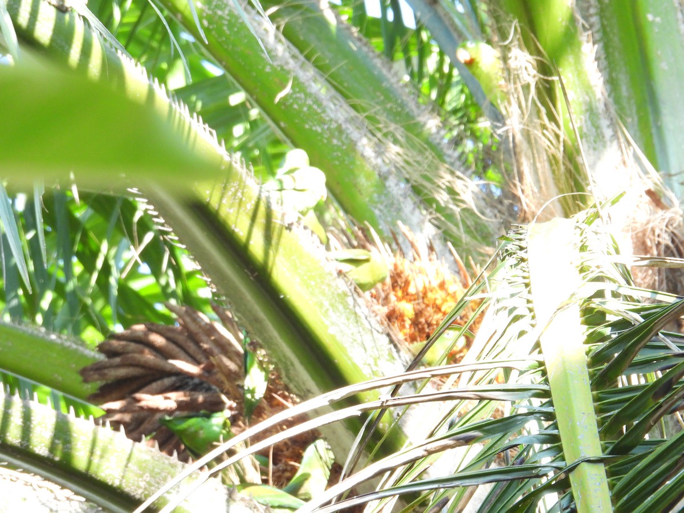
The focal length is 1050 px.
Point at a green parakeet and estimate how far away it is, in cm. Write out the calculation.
Position in the image: (199, 430)
Endpoints: (159, 423), (229, 431)
Size in the image = sqrt((229 - 159)^2 + (431 - 423)^2) = 70 px
Actual size: about 13.0 cm
Depth = focal length * actual size / size in the image = 1050 * 13.0 / 70 = 195.0 cm
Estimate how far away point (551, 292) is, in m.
1.352
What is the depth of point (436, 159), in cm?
234.7
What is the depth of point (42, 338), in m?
2.064
